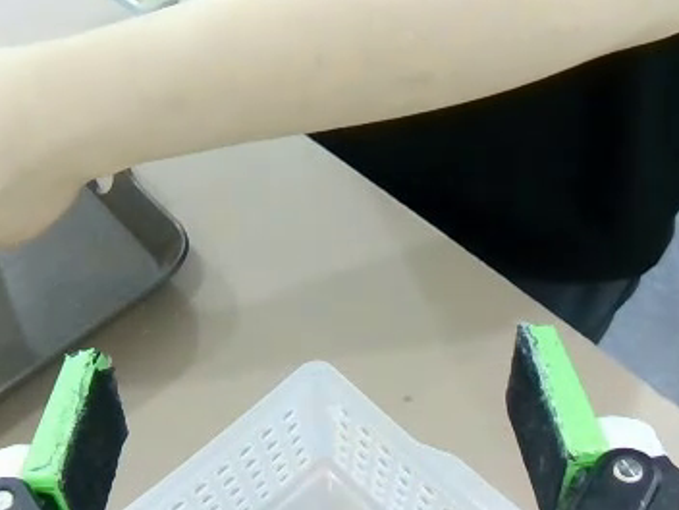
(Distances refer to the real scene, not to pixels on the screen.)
how far between the spot at (598, 8) and the spot at (157, 354) Answer: 282 mm
Is the spot at (157, 354) at a shallower depth than the spot at (485, 31)? (yes/no) Answer: no
Compute the depth of the spot at (328, 422) in camera coordinates. Answer: 302 mm
Depth estimate for the spot at (305, 476), please. Answer: 325 mm
Depth check: which is nearer the camera, the spot at (598, 8) or the spot at (350, 290)? Answer: the spot at (598, 8)
Say the depth of the spot at (336, 310). Answer: 390 mm
Estimate, in the real 3D scene, the distance from the spot at (485, 31) to the spot at (328, 422). Answer: 175 mm
